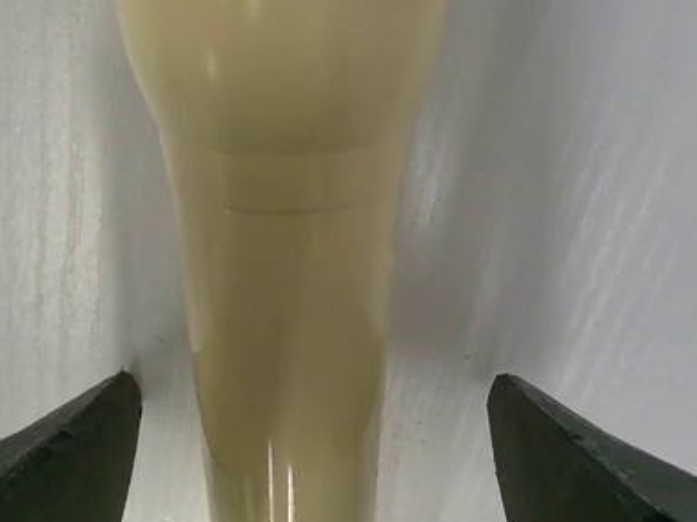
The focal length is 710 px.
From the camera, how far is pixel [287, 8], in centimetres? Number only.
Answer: 8.5
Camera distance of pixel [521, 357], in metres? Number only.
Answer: 0.151
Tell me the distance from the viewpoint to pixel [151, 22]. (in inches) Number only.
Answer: 3.6
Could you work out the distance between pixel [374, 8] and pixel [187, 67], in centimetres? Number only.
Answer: 2.5
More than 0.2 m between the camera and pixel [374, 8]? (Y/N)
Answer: N
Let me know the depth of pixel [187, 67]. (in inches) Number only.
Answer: 3.6
